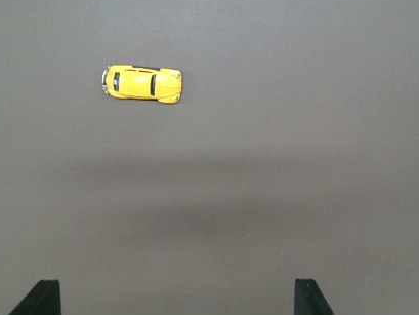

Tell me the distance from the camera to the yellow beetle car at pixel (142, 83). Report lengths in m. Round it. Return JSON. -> {"value_m": 0.54}
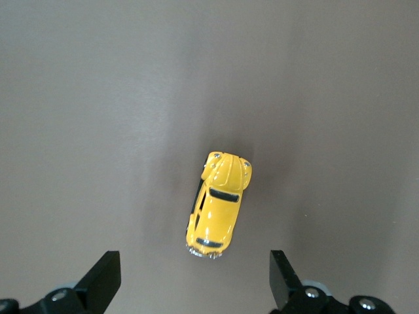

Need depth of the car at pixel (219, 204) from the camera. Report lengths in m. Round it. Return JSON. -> {"value_m": 0.22}
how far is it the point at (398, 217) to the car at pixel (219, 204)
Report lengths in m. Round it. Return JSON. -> {"value_m": 0.21}
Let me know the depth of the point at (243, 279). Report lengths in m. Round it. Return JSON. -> {"value_m": 0.28}
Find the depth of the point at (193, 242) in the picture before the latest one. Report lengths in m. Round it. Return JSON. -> {"value_m": 0.63}
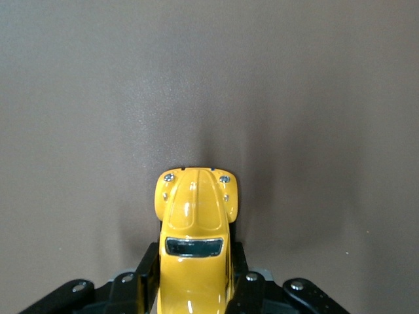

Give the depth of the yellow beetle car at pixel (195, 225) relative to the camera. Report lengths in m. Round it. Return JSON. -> {"value_m": 0.13}
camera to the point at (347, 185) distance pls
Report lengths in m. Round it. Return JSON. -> {"value_m": 0.15}
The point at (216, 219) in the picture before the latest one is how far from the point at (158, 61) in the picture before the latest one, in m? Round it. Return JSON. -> {"value_m": 0.16}
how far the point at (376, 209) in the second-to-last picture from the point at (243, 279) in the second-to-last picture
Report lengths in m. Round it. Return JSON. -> {"value_m": 0.17}
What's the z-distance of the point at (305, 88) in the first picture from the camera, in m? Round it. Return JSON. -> {"value_m": 0.57}
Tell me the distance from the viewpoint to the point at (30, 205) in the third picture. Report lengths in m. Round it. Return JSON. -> {"value_m": 0.16}
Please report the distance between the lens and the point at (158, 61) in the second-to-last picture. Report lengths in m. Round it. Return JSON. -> {"value_m": 0.24}
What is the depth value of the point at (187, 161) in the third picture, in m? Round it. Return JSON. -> {"value_m": 0.15}
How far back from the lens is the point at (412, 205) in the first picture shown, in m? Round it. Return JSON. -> {"value_m": 0.62}
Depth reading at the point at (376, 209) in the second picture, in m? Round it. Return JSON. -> {"value_m": 0.28}
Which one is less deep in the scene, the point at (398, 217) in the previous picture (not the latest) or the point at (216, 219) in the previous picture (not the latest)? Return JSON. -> {"value": "point at (216, 219) in the previous picture (not the latest)"}
